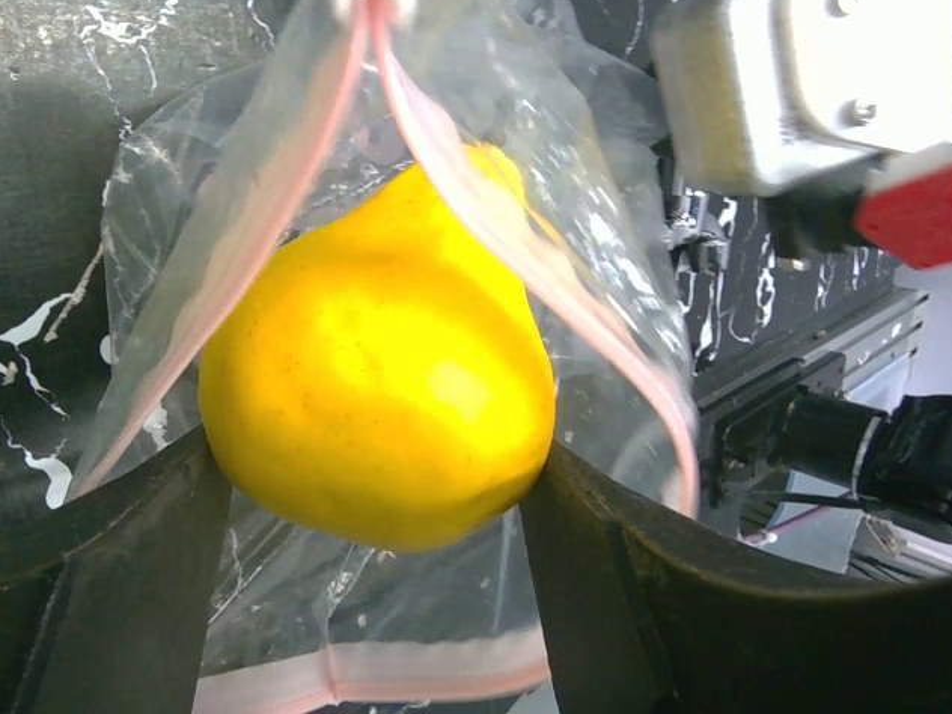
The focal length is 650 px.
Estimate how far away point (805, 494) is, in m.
0.553
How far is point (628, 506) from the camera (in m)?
0.094
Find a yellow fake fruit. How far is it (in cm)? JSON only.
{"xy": [380, 396], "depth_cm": 10.6}
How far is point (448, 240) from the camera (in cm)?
12.3
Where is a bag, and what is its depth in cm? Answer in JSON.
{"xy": [350, 622], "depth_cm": 28.0}
